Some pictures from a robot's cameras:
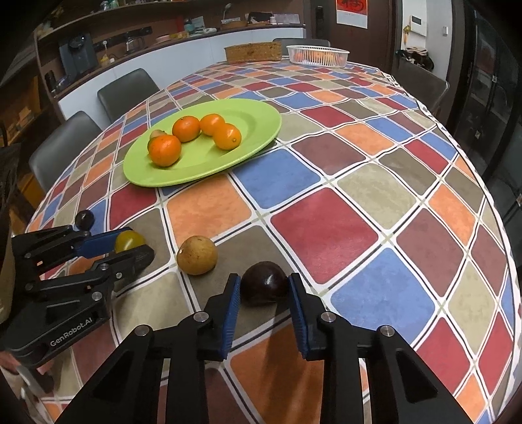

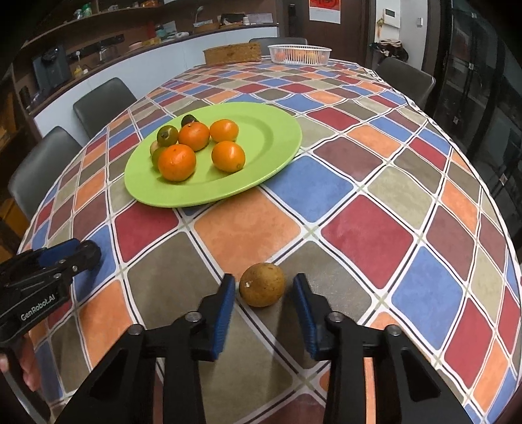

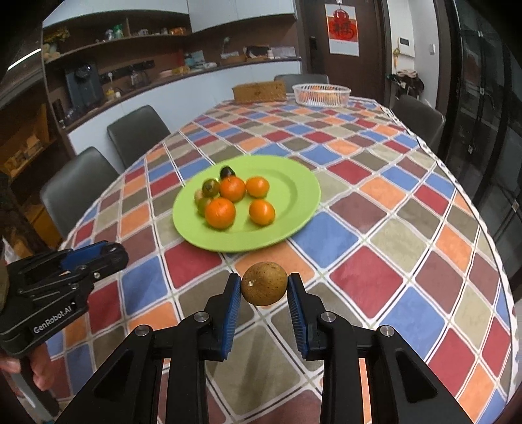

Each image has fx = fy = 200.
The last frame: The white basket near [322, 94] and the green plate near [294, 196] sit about 63.3 centimetres from each other.
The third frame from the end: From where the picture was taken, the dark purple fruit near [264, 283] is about 11.1 centimetres away.
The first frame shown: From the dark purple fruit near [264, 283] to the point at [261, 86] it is 45.4 centimetres.
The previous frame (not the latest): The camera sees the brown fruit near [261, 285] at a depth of 10.8 centimetres.
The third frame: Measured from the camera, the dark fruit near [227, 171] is 32.3 centimetres away.
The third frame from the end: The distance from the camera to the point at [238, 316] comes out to 11.8 centimetres.
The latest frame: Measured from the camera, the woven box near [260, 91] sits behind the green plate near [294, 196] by 51.4 centimetres.
